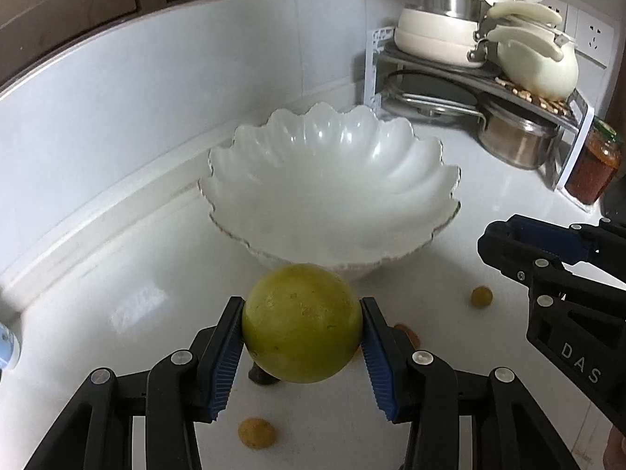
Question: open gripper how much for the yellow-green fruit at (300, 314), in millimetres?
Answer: 42

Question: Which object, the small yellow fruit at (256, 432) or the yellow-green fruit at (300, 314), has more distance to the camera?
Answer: small yellow fruit

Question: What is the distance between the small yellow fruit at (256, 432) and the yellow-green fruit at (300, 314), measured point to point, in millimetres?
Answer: 144

